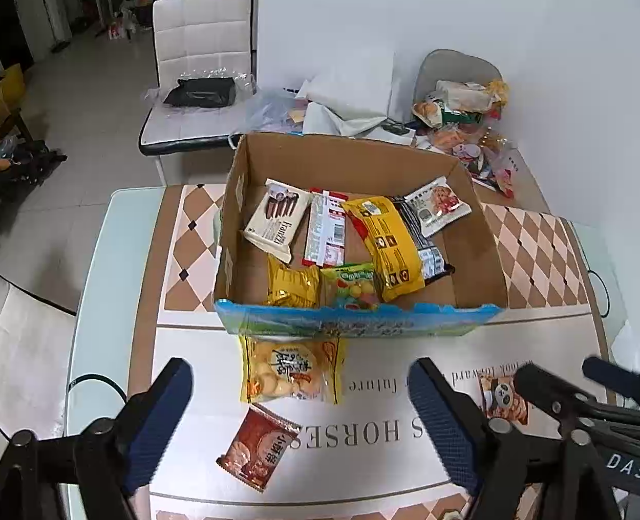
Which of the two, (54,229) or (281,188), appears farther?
(54,229)

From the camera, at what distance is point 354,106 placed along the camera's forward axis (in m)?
0.927

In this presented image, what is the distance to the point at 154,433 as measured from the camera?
0.238 feet

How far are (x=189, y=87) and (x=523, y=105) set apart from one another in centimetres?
122.8

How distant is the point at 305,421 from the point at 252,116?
0.837 m

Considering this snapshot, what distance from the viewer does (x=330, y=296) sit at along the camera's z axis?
0.383 meters

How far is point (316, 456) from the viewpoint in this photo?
0.305 meters

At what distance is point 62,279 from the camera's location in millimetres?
986

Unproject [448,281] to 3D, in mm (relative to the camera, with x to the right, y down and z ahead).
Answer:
(188, 29, 433)

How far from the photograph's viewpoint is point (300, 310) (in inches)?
10.99

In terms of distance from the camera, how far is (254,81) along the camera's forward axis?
1.027 meters

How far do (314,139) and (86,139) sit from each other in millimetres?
1772

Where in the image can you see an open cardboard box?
(234, 212)

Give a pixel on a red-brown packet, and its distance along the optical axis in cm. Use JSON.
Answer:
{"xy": [257, 449], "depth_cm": 29.7}

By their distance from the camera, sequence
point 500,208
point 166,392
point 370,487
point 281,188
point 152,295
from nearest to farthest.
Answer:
point 166,392 → point 370,487 → point 152,295 → point 281,188 → point 500,208

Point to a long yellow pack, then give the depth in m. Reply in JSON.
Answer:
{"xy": [386, 248], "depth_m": 0.398}

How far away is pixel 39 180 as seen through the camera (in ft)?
3.844

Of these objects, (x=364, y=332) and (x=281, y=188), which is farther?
(x=281, y=188)

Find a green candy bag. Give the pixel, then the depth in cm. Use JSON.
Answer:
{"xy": [352, 284], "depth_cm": 37.9}

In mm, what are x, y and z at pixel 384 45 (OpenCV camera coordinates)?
(228, -723, 869)

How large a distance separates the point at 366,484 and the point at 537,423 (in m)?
0.287

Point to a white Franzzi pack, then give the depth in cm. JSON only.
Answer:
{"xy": [277, 224], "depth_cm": 40.0}
